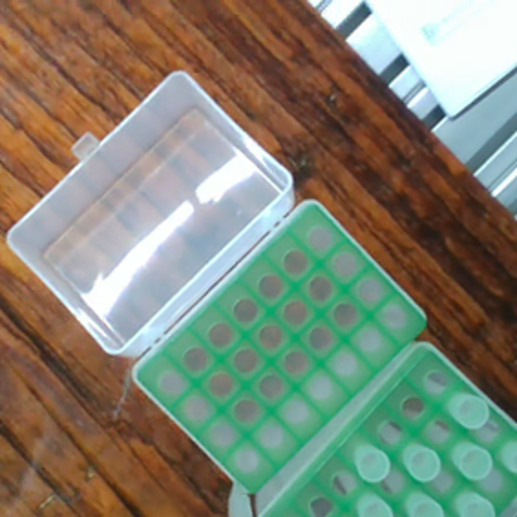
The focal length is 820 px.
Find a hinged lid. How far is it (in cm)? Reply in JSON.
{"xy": [172, 198], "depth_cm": 51.7}
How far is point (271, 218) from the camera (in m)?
0.409
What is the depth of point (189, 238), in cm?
51.7
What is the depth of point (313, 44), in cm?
52.3
